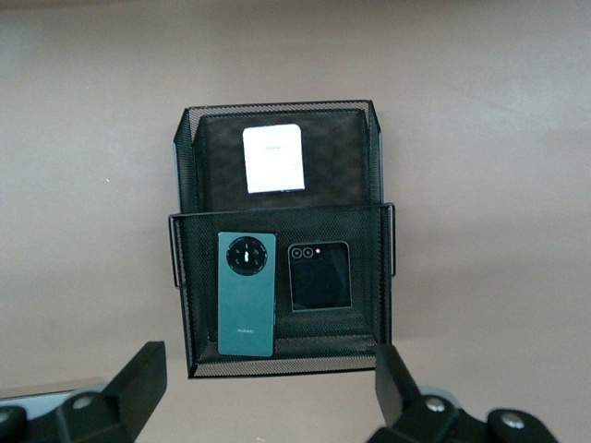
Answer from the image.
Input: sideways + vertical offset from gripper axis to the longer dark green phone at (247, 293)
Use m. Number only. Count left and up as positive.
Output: 0.047, -0.056
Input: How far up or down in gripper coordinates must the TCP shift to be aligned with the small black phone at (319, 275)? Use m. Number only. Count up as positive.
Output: -0.033
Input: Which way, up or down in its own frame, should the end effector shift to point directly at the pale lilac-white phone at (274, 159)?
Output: up
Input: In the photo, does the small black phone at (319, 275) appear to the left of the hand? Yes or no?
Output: No
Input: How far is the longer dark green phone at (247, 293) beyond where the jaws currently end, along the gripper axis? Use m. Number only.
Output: 0.263
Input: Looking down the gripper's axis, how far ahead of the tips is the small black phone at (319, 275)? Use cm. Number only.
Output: 25.9
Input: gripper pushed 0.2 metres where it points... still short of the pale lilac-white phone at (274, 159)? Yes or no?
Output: Yes
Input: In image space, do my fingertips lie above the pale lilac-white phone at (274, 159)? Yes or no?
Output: No
